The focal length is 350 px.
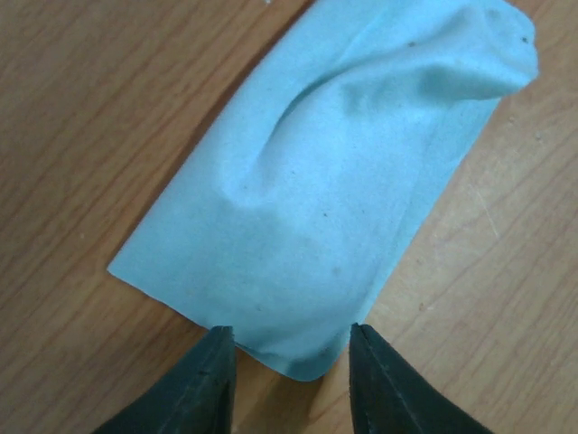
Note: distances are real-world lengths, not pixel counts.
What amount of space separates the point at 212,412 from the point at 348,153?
0.076 metres

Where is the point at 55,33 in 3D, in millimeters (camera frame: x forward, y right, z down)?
(99, -66, -52)

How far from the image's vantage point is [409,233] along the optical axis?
0.108m

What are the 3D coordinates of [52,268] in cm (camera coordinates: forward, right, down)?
(9.8, -6.5, 1.4)

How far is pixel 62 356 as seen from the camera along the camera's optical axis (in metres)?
0.097

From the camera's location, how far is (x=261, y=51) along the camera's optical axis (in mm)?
105

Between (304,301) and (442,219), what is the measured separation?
5.0 centimetres

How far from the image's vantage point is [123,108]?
0.101 meters

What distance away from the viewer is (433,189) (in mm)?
109

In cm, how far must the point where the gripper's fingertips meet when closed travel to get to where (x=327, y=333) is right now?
1.4

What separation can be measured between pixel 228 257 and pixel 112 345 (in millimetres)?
41

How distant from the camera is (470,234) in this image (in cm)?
11.1

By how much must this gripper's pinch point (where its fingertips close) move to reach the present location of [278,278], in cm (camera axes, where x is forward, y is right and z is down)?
(0.8, -0.4, -1.7)

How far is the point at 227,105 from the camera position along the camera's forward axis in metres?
0.101

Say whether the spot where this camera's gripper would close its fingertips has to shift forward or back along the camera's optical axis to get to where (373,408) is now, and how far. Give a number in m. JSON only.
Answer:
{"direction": "back", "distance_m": 0.022}

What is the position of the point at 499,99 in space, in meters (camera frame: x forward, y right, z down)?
(0.113, 0.069, -0.038)

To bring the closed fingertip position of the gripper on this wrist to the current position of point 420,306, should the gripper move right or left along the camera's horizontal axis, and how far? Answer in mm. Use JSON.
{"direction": "right", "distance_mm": 40}

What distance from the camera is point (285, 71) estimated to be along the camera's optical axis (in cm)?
10.4

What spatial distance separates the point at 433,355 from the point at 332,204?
0.185 ft

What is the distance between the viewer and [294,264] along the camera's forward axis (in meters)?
0.104

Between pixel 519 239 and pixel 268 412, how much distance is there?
0.095 m

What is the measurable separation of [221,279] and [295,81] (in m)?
0.062
